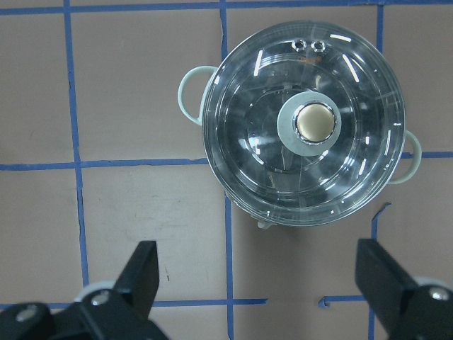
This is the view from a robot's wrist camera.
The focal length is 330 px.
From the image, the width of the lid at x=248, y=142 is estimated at 0.236m.
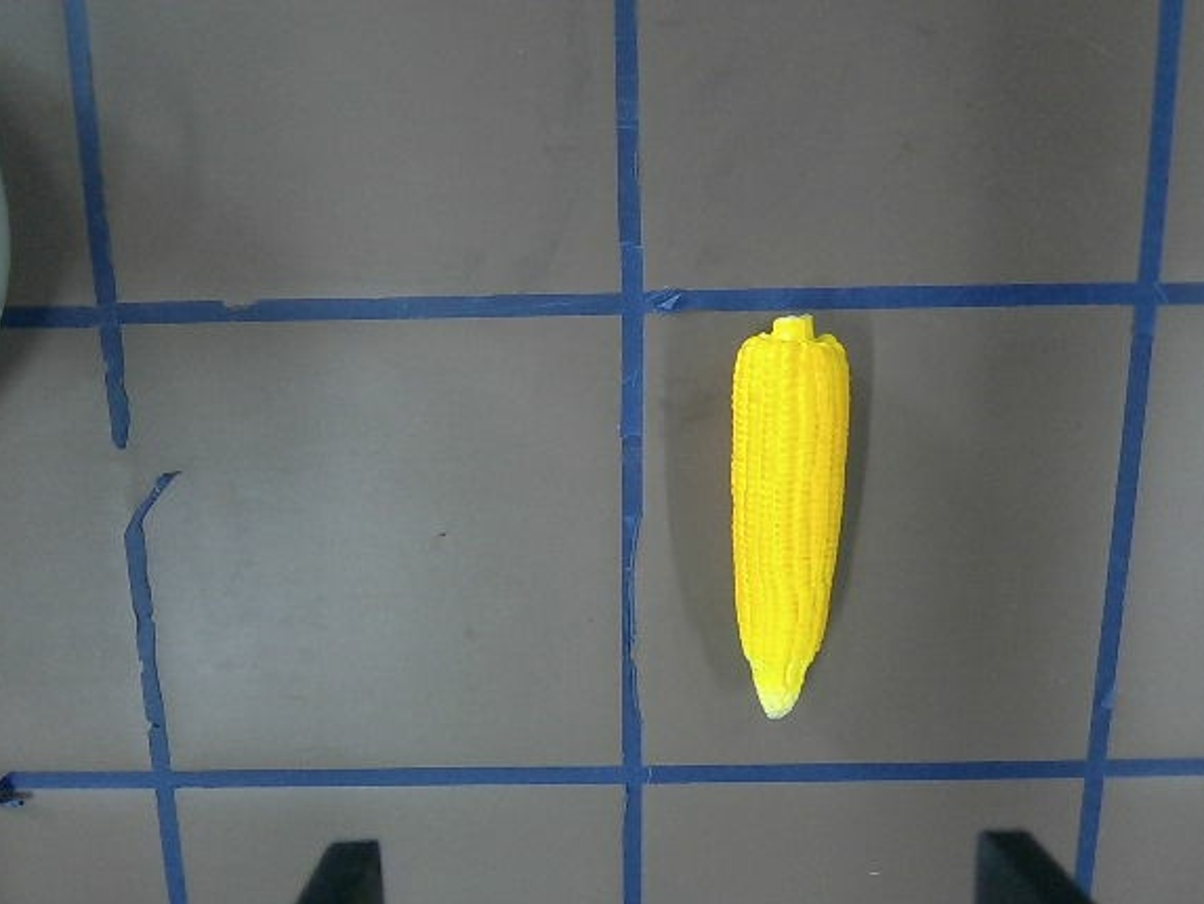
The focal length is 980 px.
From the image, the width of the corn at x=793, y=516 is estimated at 0.049m.
